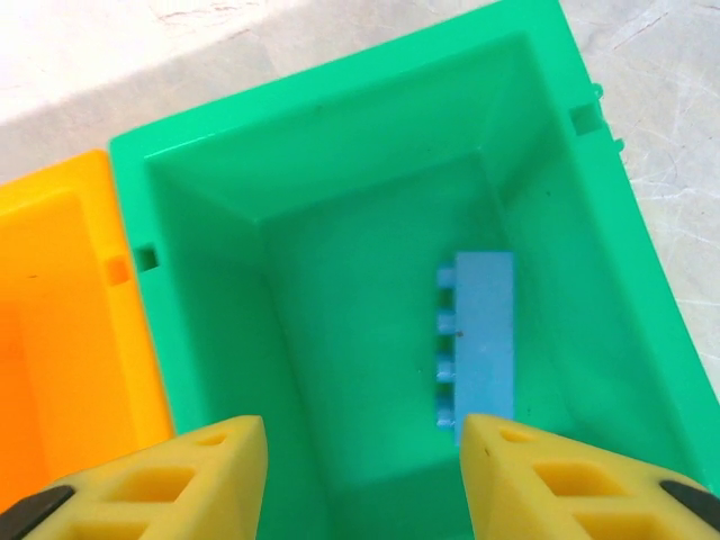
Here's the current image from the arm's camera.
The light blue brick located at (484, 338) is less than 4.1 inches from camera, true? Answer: no
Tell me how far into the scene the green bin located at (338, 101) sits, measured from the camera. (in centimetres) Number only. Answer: 11.1
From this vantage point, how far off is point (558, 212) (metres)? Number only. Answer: 0.120
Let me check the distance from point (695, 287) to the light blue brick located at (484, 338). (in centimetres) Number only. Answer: 9.2
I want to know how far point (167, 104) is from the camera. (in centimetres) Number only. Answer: 20.3
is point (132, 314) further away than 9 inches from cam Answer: no
